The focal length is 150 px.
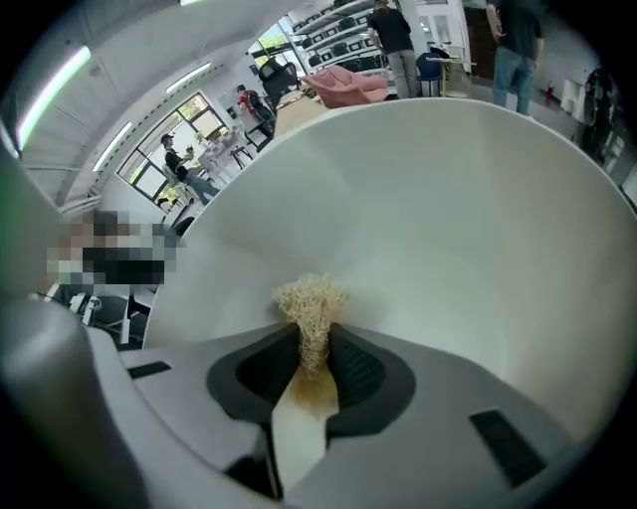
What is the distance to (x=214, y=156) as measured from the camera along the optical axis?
169.6 cm

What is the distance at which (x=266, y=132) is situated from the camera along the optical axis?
1354 mm
